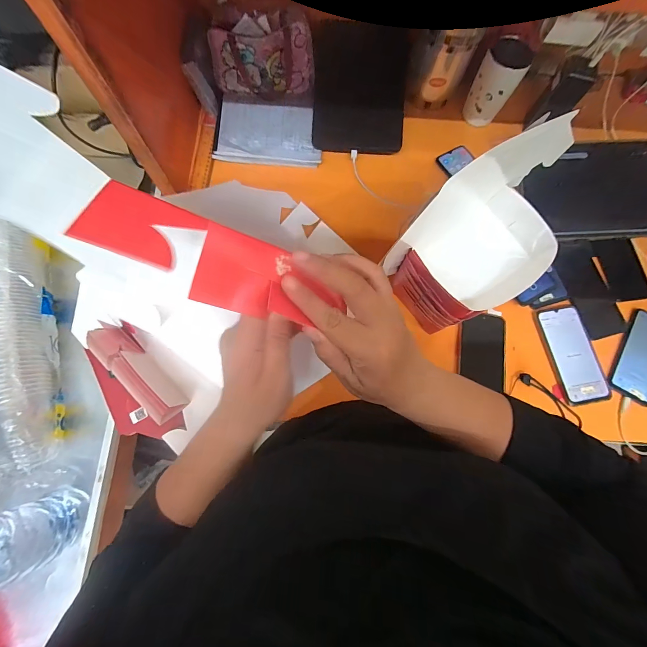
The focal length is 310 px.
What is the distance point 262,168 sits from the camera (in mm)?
621

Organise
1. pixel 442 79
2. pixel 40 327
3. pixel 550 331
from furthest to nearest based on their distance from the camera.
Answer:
pixel 442 79
pixel 550 331
pixel 40 327

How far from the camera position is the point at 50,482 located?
1.489ft

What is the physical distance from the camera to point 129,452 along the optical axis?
21.43 inches

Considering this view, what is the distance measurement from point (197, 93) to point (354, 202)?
13.88 inches

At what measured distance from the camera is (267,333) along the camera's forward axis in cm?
23.1

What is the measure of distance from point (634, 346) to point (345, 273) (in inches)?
25.01

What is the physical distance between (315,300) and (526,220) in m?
0.413

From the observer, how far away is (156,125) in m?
0.554

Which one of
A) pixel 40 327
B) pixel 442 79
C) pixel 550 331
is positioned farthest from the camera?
pixel 442 79

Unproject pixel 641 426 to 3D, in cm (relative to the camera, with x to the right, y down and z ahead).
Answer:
(52.3, 17.0, 51.7)

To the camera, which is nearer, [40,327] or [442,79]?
[40,327]

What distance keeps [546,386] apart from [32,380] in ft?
2.675

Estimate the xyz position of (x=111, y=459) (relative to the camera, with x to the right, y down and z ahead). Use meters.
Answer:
(-0.337, 0.216, 0.499)

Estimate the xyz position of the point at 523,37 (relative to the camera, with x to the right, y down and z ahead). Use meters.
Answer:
(0.348, -0.495, 0.544)

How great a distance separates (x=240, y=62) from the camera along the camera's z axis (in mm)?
567

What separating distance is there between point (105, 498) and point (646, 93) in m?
1.299

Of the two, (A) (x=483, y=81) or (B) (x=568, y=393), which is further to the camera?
(A) (x=483, y=81)

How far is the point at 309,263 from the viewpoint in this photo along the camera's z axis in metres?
0.216

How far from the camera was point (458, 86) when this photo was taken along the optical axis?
2.082 feet

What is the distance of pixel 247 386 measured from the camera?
0.229 meters

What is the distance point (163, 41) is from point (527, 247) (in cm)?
67.2
